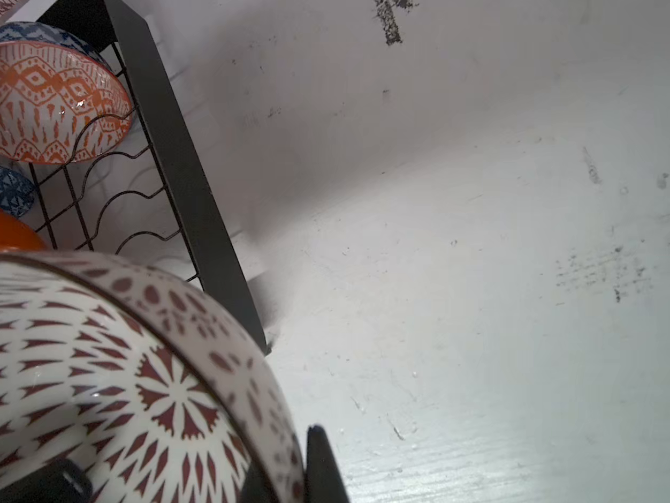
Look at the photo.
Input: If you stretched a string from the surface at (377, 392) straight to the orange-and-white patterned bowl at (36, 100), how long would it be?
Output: ~350 mm
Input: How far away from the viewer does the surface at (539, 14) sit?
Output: ~234 mm
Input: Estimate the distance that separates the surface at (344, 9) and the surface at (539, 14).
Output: ~125 mm
